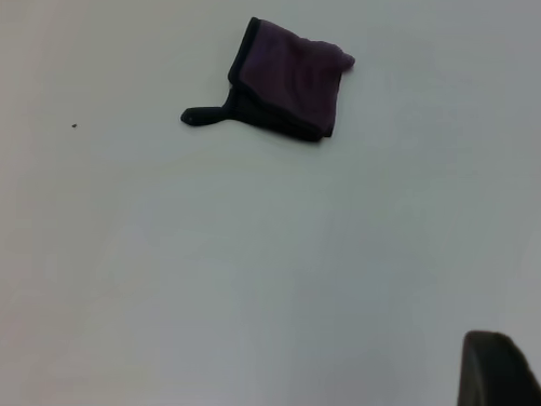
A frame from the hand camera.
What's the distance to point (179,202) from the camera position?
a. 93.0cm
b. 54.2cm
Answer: b
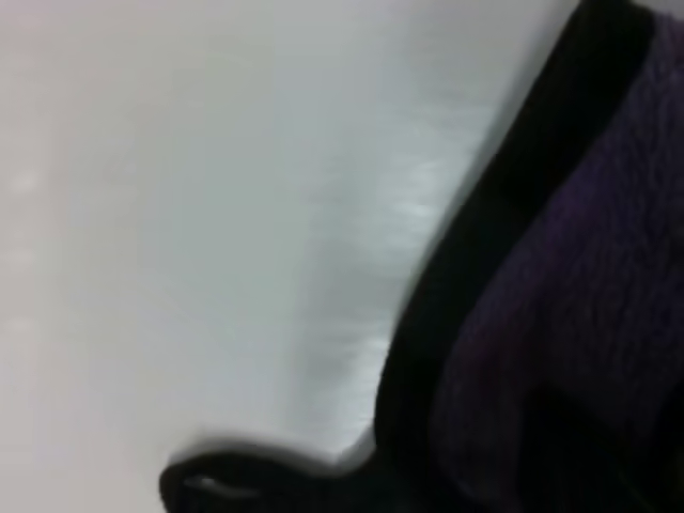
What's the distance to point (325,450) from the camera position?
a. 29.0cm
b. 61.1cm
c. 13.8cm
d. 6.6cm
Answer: c
